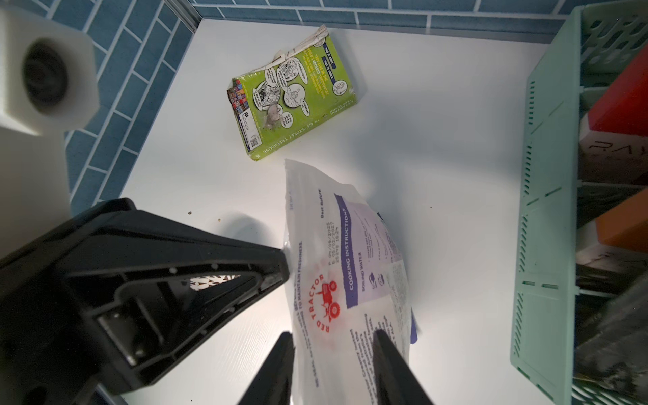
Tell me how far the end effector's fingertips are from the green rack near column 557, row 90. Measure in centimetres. 31.9 centimetres.
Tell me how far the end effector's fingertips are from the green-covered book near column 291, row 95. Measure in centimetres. 34.9 centimetres.
